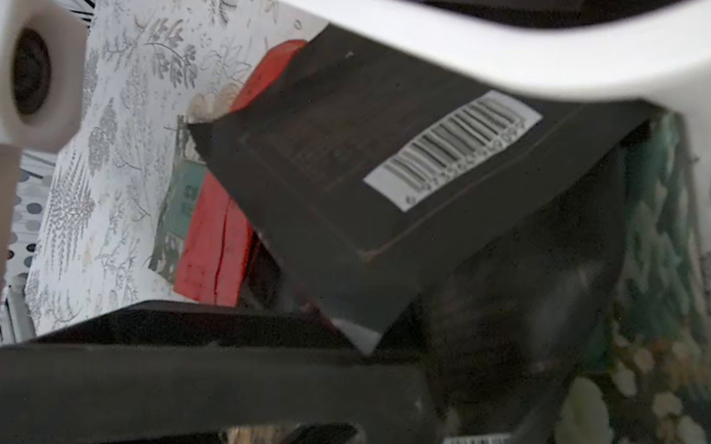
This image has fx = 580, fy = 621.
Q: dist pixel (69, 215) to pixel (630, 196) (cm)? Return JSON.
A: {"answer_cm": 49.4}
Q: Less than 30cm from the camera: is that where pixel (85, 196) is? Return JSON.
A: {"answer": false}
Q: So which is further, pixel (404, 366) or pixel (69, 215)? Return JSON.
A: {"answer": "pixel (69, 215)"}
